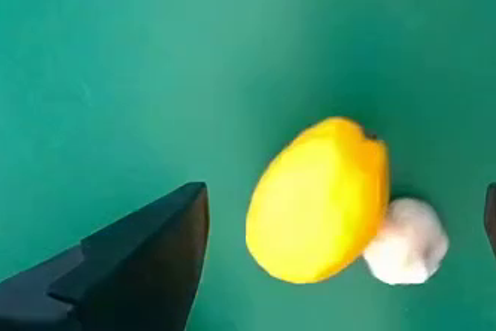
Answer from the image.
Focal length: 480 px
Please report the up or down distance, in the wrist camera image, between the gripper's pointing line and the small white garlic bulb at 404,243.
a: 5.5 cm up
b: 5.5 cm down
b
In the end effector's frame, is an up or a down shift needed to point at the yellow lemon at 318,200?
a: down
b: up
a
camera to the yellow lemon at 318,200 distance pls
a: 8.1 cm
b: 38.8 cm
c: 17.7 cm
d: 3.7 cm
c
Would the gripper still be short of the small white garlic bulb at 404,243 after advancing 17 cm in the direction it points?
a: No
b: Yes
a
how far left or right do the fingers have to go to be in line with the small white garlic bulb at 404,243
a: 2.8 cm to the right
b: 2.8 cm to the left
a
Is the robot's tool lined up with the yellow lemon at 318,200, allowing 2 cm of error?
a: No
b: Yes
a
